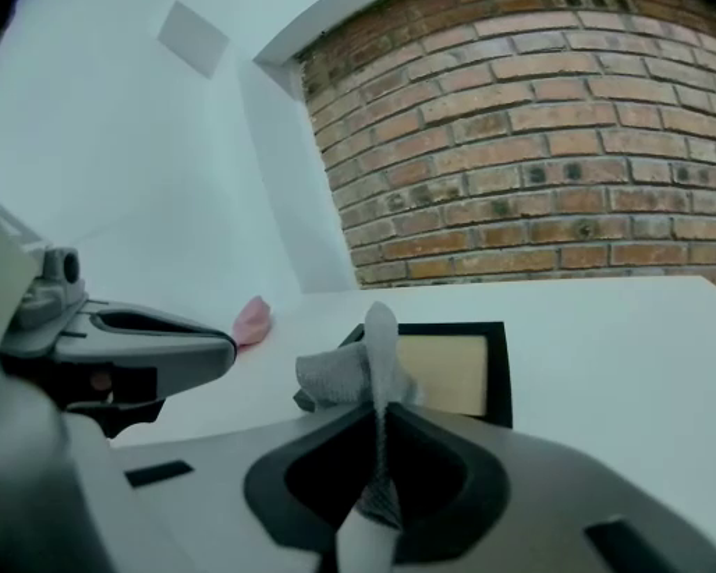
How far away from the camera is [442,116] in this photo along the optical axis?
0.369 m

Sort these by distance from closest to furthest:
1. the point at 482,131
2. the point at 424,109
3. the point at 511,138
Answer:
the point at 511,138 < the point at 482,131 < the point at 424,109

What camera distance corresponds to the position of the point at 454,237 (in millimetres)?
458

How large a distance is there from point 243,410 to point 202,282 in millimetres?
393

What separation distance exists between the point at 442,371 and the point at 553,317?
132 millimetres

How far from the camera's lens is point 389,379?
10.3cm

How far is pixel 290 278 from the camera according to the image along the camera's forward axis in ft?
1.674

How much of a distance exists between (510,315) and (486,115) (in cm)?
42.3

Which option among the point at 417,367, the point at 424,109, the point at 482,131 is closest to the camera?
the point at 417,367

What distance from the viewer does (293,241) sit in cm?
51.0

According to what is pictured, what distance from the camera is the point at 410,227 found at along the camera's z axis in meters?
0.508

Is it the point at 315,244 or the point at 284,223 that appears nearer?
the point at 284,223

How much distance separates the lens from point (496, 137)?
0.329m

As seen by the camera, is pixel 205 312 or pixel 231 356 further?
pixel 205 312

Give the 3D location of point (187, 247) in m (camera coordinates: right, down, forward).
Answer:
(-0.400, -0.095, 0.428)

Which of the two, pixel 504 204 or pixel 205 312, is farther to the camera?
pixel 205 312

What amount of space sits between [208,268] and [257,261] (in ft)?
0.393

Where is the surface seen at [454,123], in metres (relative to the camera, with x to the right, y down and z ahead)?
(0.196, -0.353, 0.362)

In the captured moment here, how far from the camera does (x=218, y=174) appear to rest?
47.0 centimetres

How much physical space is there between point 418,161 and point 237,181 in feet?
1.436

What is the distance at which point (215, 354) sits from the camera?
113 mm

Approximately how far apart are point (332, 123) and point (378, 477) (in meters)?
0.699

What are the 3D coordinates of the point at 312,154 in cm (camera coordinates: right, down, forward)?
(-13.5, -37.9, 55.5)
